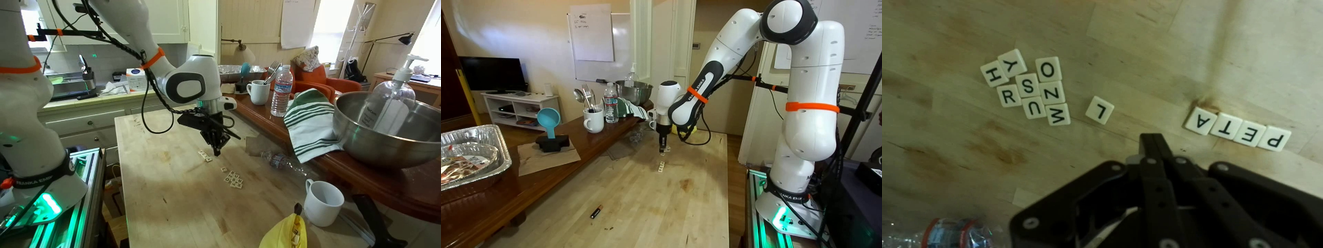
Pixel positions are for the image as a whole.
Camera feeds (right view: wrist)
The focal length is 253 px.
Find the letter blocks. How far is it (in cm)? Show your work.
Location: (1227, 127)
Edges: (1220, 137), (1232, 115)
Span in pixels = √((1232 − 1220)² + (137 − 115)²) = 25 px
Actual span ≈ 1.9 cm
Depth = focal length × actual span / span in pixels = 253 × 1.9 / 25 = 19.2 cm
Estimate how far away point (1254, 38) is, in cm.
17.4
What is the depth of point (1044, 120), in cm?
22.1
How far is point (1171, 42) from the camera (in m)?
0.183
